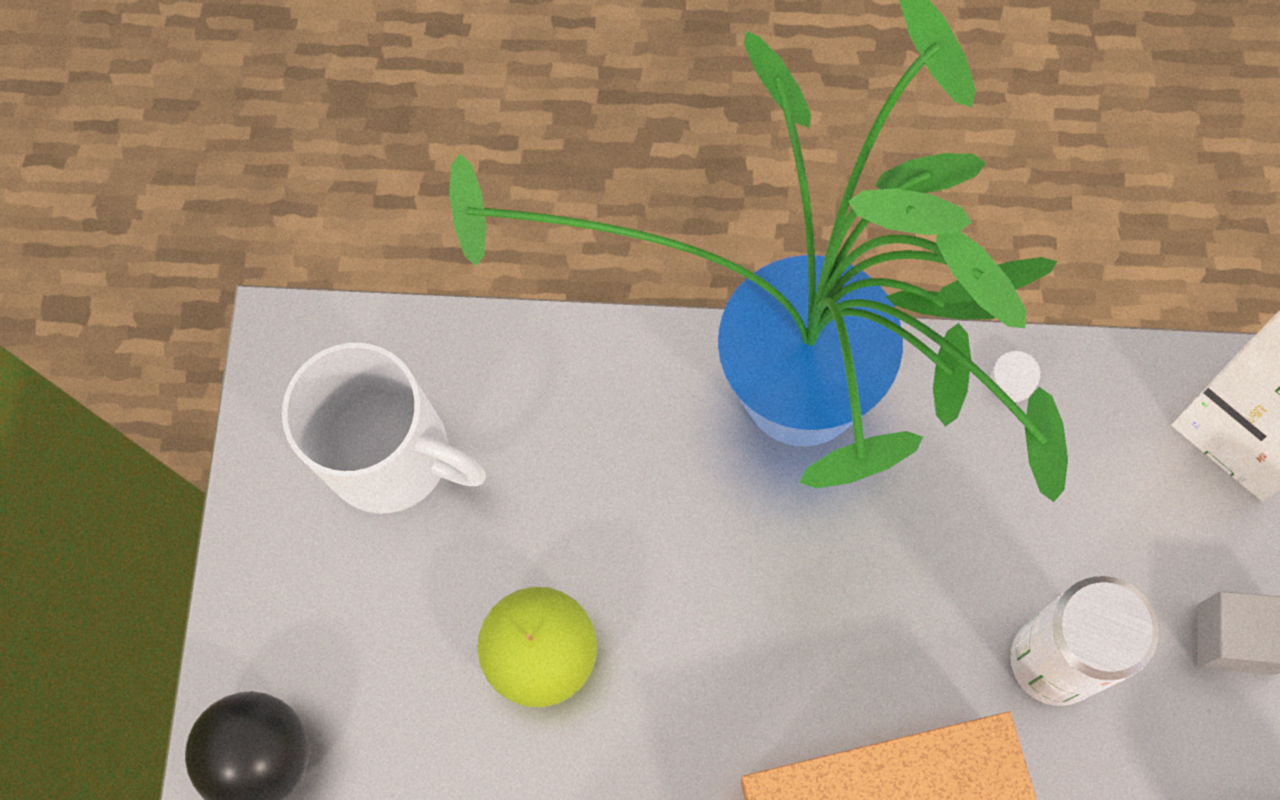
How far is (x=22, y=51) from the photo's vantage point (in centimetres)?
212.4

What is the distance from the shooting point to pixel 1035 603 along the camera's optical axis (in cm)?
94.0

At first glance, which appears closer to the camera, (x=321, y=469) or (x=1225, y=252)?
(x=321, y=469)

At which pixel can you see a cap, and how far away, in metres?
(1016, 375), 0.963 metres

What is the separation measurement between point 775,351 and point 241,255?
127.9 centimetres

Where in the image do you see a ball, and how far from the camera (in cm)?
(247, 749), 87.3 cm

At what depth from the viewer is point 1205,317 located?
193.1cm

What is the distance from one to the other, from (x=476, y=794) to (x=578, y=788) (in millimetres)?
60

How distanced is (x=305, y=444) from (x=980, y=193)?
126.3 cm

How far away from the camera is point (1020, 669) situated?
35.57 inches

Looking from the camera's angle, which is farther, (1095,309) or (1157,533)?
(1095,309)

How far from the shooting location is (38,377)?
4.262 ft

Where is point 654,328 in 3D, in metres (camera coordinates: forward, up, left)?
(1.002, 0.045, -0.009)

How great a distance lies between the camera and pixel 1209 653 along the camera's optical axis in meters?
0.902

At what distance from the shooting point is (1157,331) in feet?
3.227

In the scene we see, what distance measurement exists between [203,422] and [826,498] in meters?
1.191

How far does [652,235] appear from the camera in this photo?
769 millimetres

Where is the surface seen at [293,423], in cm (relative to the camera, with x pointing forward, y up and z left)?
(91.1, -1.3, 19.8)

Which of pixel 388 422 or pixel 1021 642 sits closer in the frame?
pixel 1021 642
